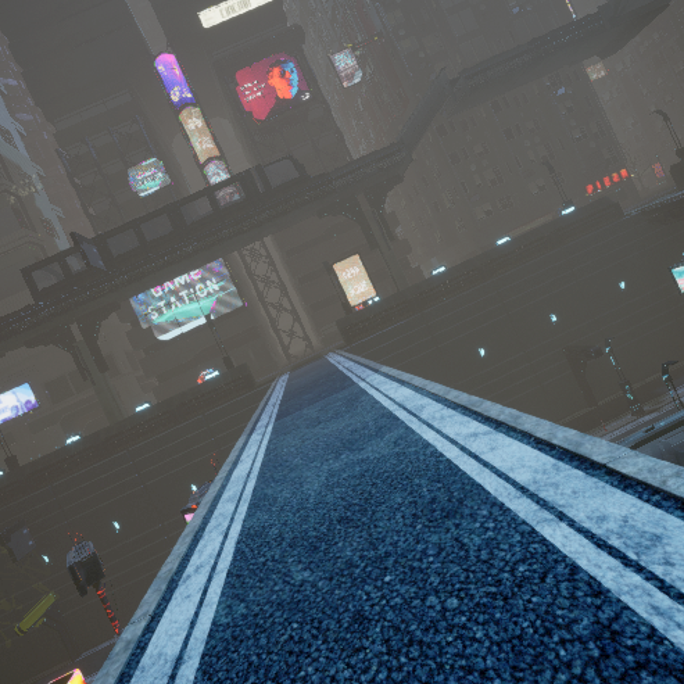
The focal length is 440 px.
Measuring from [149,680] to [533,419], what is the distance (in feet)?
14.7

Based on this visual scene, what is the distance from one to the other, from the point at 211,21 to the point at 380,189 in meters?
25.1

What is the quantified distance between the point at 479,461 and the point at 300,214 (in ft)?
110

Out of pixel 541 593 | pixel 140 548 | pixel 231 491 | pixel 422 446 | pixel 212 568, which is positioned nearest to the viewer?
pixel 541 593

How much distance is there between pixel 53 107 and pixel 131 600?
45.2 metres

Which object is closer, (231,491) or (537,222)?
(231,491)

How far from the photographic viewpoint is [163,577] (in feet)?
17.8

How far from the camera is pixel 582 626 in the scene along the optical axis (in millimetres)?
2443

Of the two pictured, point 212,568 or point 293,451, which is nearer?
point 212,568

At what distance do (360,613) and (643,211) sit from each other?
135ft

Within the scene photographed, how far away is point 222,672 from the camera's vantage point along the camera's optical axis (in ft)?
10.8

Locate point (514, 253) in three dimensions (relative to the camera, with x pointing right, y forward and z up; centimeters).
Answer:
(1323, 3491, 692)

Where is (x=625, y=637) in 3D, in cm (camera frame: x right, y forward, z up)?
(138, 229, -144)

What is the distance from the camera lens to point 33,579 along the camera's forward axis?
3152cm

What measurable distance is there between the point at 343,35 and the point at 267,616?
61397mm

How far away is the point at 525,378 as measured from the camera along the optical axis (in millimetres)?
34838

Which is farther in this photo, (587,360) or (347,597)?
(587,360)

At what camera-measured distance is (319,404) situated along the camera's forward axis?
12.8 m

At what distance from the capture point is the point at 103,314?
1378 inches

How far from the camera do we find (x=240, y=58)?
42.3m

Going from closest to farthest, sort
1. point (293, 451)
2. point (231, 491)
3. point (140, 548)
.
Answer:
point (231, 491), point (293, 451), point (140, 548)

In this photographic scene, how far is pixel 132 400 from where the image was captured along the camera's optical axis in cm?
4636

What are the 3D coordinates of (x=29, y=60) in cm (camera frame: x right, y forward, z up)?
(-3052, 4111, 2751)
